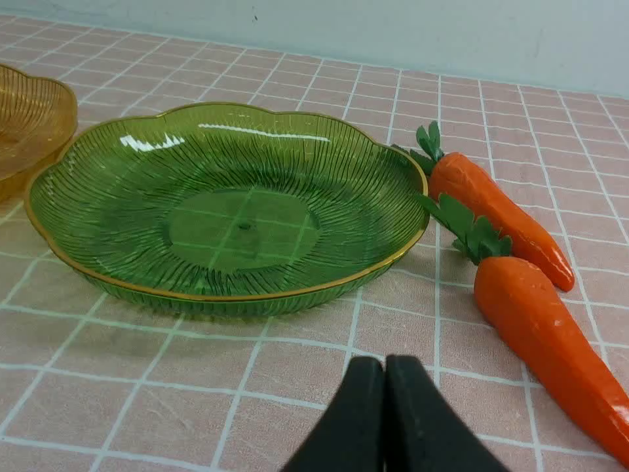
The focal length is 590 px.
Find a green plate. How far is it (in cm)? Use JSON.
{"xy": [129, 190], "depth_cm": 40.8}
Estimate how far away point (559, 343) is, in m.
0.304
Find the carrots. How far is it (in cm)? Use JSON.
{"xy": [502, 210], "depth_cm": 40.5}
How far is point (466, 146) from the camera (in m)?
0.560
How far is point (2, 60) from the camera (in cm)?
60.9
